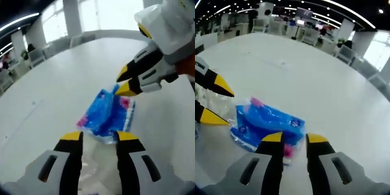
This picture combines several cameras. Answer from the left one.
(1) Please determine how far apart the surface at x=37, y=144 and the white counter at pixel x=46, y=101 are.
Solution: Between the surface at x=37, y=144 and the white counter at pixel x=46, y=101, the distance is 15.6 cm.
(2) Please determine how far apart the surface at x=72, y=23 and the surface at x=132, y=155 are.
Solution: Between the surface at x=72, y=23 and the surface at x=132, y=155, the distance is 312.1 cm.
(3) Please determine how far apart the surface at x=52, y=89 and the surface at x=151, y=105 are.
Solution: Between the surface at x=52, y=89 and the surface at x=151, y=105, the distance is 35.6 cm.
(4) Please determine how far apart the surface at x=69, y=112 and the surface at x=42, y=38 are.
Solution: Between the surface at x=69, y=112 and the surface at x=42, y=38, the distance is 472.2 cm.
(5) Depth check: which is nearer the camera, the white counter at pixel x=46, y=101 or the surface at x=72, y=23?
Solution: Depth-wise, of the white counter at pixel x=46, y=101 and the surface at x=72, y=23, the nearer is the white counter at pixel x=46, y=101.
